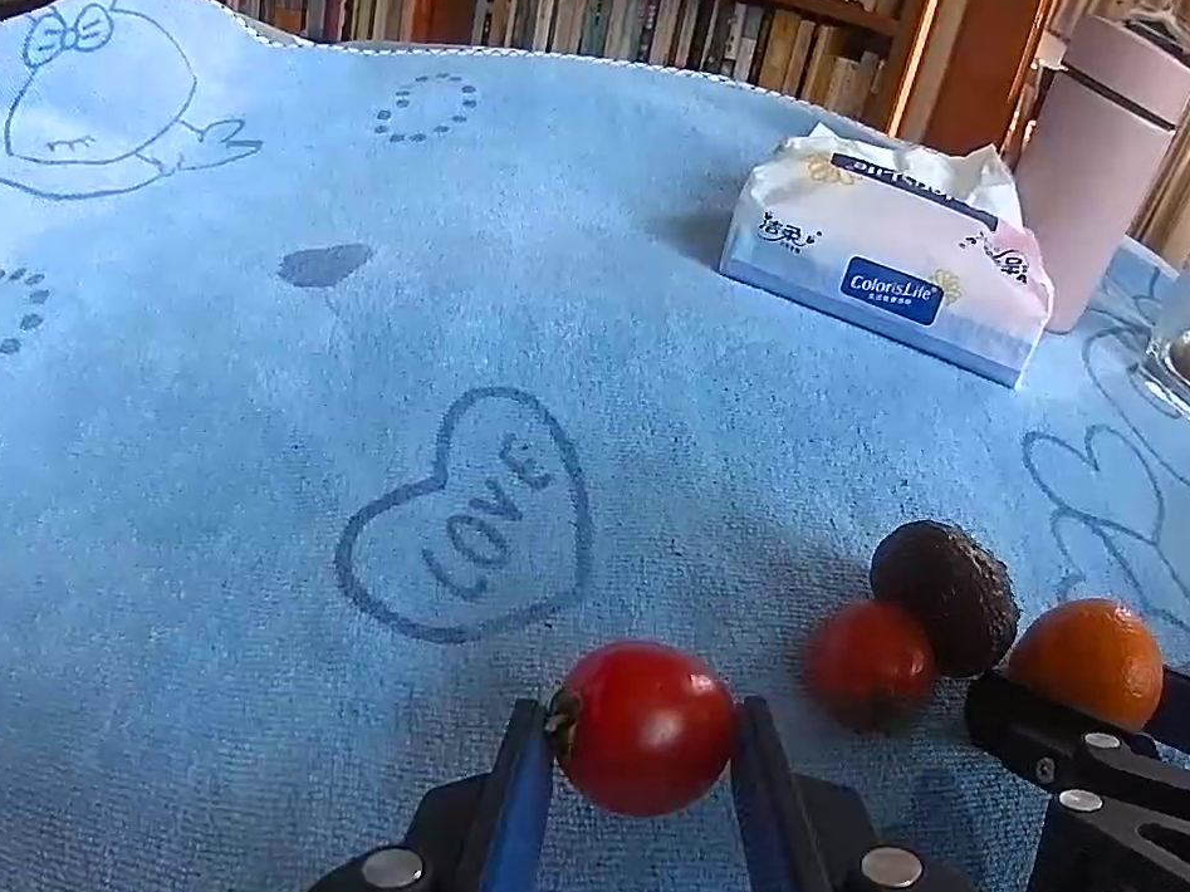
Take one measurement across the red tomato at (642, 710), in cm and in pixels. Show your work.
Real size ≈ 2.7 cm
Edges: (632, 815), (649, 642)
Size in pixels = √((649 − 632)² + (815 − 642)²) = 174 px
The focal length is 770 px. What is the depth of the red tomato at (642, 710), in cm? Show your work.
Depth = focal length × real size ÷ size in pixels = 770 × 2.7 ÷ 174 = 11.9 cm
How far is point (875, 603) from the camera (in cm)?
16.0
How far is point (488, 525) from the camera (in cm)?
17.6
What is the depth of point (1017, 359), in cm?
26.5
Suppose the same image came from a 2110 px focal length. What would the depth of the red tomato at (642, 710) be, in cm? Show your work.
Depth = focal length × real size ÷ size in pixels = 2110 × 2.7 ÷ 174 = 32.7 cm
